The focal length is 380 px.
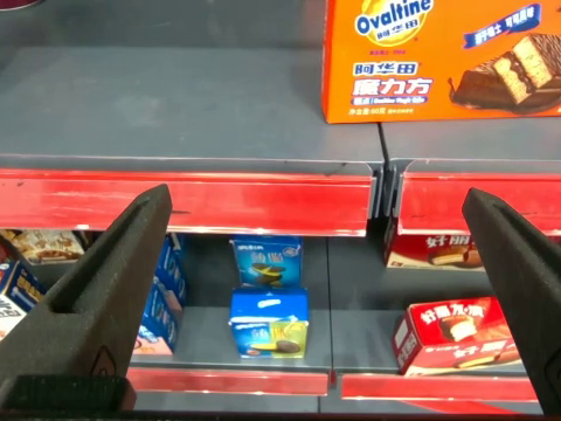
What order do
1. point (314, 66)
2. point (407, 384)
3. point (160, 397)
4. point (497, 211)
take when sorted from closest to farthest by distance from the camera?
1. point (497, 211)
2. point (314, 66)
3. point (407, 384)
4. point (160, 397)

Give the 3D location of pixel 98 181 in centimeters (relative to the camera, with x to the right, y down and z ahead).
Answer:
(-11.2, -1.8, 24.0)

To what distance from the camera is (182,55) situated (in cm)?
32.3

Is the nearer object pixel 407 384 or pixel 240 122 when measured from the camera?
pixel 240 122

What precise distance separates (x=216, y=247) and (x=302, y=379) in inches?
10.26

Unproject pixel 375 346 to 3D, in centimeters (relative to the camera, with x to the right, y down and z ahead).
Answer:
(14.4, 20.5, 57.1)

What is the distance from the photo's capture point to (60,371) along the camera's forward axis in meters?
0.066

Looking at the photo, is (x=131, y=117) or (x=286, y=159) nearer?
(x=286, y=159)

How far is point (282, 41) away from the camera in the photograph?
0.333 metres

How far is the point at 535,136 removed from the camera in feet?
0.789

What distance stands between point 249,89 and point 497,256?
0.745 feet

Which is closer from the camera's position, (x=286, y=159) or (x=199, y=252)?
(x=286, y=159)

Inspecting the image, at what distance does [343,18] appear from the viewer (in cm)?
20.3

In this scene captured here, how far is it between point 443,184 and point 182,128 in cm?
17.3

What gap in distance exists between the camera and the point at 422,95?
0.785 feet

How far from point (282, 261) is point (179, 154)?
352 millimetres

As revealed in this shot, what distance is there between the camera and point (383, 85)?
9.22 inches

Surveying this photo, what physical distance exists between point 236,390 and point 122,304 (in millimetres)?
556

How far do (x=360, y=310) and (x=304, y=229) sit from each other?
0.406 metres

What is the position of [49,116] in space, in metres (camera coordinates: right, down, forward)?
(-0.164, -0.067, 0.275)

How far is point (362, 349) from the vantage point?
22.50 inches

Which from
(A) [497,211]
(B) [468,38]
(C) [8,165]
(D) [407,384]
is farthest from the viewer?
(D) [407,384]

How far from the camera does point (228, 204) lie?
0.242 meters
